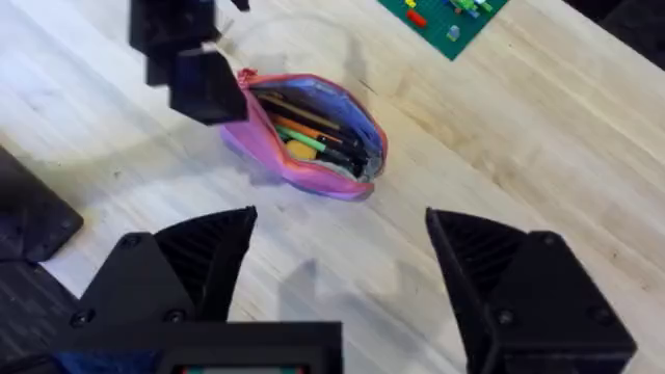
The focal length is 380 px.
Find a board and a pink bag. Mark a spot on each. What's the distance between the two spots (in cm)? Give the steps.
Board: at (449, 46), depth ≈ 56.1 cm
Pink bag: at (317, 176), depth ≈ 43.0 cm
Difference in the image plane ≈ 27.0 cm
Depth difference = 56.1 − 43.0 = 13.1 cm
Total distance = √(difference in the image plane² + depth difference²) = √(27.0² + 13.1²) = 30.0 cm
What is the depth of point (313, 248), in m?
0.49
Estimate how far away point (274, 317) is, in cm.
47.0
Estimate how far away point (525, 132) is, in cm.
54.0
